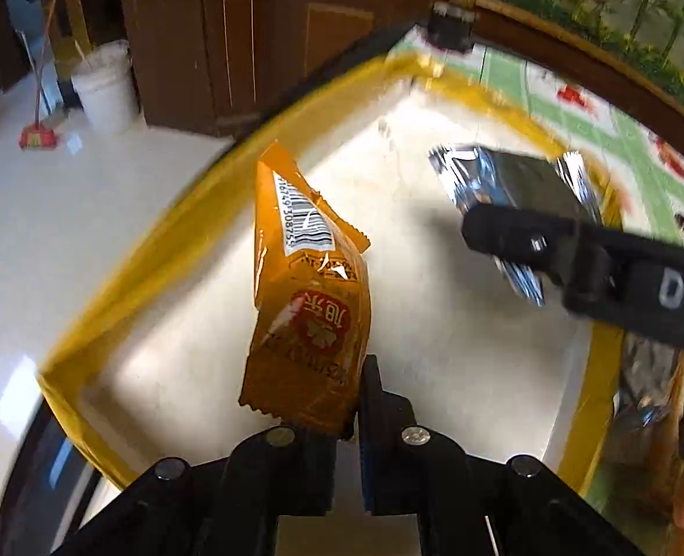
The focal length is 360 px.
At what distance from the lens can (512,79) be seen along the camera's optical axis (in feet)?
1.183

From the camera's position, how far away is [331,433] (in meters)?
0.085

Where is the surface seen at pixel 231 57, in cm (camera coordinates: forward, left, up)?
(110.0, 40.9, 80.7)

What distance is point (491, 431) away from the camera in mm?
139

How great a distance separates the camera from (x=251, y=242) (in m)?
0.167

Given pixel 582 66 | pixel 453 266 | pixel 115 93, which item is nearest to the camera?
pixel 453 266

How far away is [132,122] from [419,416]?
1.813 m

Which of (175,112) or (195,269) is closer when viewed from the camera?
(195,269)

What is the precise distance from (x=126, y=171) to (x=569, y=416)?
1574mm

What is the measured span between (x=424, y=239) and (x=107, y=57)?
1.767m

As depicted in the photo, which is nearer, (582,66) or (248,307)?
(248,307)

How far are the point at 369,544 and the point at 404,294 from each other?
0.372 ft

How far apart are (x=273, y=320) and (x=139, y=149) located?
5.326 feet

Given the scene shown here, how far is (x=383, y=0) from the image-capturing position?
87.4 centimetres

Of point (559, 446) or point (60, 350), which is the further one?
point (559, 446)

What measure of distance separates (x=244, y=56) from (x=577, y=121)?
1200 mm

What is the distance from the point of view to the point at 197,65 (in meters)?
1.084

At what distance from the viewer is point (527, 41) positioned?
81.6cm

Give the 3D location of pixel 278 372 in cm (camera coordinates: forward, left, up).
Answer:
(8.3, 1.5, -2.2)

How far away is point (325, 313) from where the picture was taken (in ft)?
0.292

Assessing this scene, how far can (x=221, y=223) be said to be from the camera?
0.473 ft

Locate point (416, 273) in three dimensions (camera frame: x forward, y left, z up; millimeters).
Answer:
(178, -37, 2)

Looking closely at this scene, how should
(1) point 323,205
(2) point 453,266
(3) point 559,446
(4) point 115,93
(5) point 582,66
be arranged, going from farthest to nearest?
(4) point 115,93, (5) point 582,66, (2) point 453,266, (3) point 559,446, (1) point 323,205
